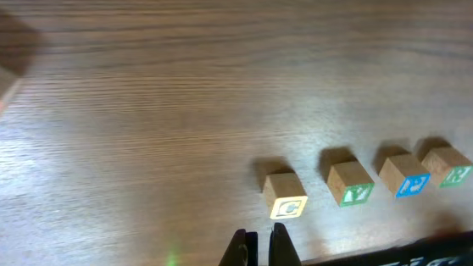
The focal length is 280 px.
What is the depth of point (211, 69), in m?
0.18
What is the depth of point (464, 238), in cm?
48.0
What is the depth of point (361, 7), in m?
0.17
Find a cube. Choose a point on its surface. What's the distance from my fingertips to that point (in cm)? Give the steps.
Where the fingertips would meet: at (250, 243), depth ≈ 9.5 cm
Cube: at (449, 166), depth ≈ 27.2 cm
Ahead = object depth - fingertip depth = 27.2 - 9.5 = 17.7 cm
Right of the fingertips ≈ 19.7 cm
Down from the fingertips ≈ -1.3 cm
Straight-line distance = √(ahead² + right² + down²) = √(17.7² + 19.7² + (-1.3)²) = 26.5 cm
